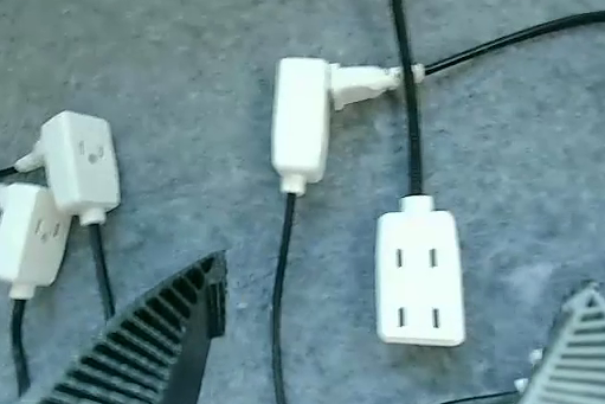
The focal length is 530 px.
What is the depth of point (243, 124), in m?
0.291
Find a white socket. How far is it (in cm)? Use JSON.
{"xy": [300, 122], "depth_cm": 24.4}
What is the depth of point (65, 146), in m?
0.278
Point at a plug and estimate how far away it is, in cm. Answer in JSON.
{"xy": [360, 85], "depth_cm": 25.4}
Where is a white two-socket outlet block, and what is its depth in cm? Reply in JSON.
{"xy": [417, 276], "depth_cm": 21.3}
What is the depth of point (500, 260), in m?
0.218
